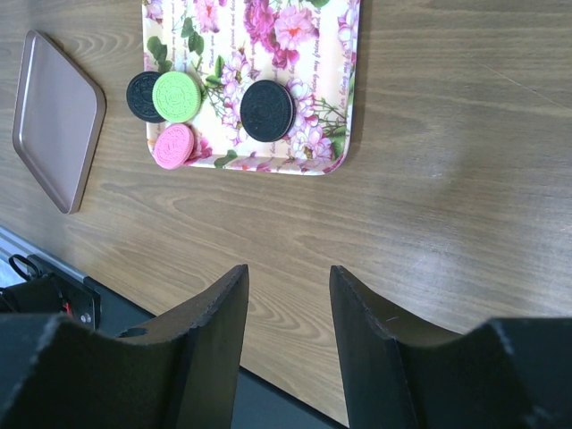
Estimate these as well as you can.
Prompt: Euclidean distance to the gripper's fingertips: which is smaller, that of the pink cookie at pixel (x=175, y=142) or that of the floral tray at pixel (x=298, y=44)? Name the object.
Options: the pink cookie | the floral tray
Response: the floral tray

Prompt: Tell me if the black cookie at pixel (x=266, y=105) is on the left or right side of the fingertips as seen in the image.
Options: left | right
Response: left

Prompt: would the gripper's fingertips end up beyond the black cookie at pixel (x=266, y=105) after going 6.6 centimetres forward?
Options: No | Yes
Response: No

